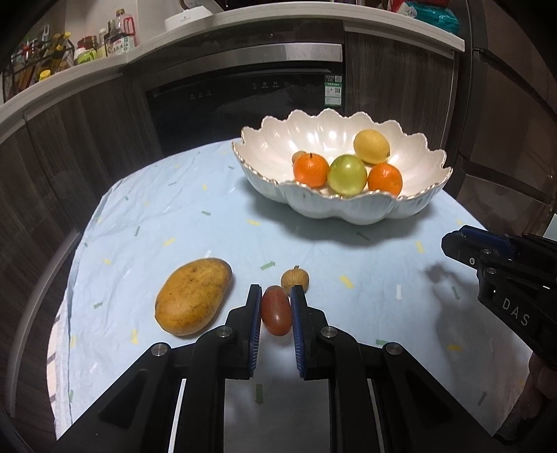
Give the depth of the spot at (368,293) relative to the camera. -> about 16.3 cm
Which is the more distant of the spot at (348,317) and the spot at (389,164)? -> the spot at (389,164)
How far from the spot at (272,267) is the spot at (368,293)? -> about 8.7 cm
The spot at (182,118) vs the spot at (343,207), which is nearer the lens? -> the spot at (343,207)
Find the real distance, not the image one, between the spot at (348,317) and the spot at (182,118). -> about 66.8 cm
